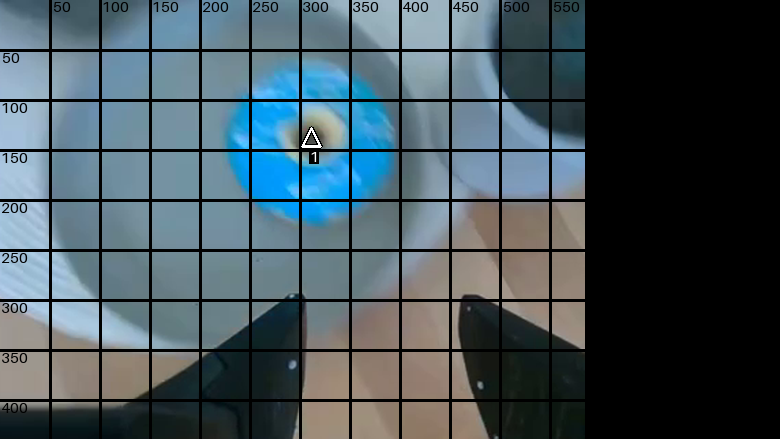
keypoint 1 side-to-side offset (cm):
left: 3
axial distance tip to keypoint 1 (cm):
13
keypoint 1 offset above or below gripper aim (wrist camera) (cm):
up: 3
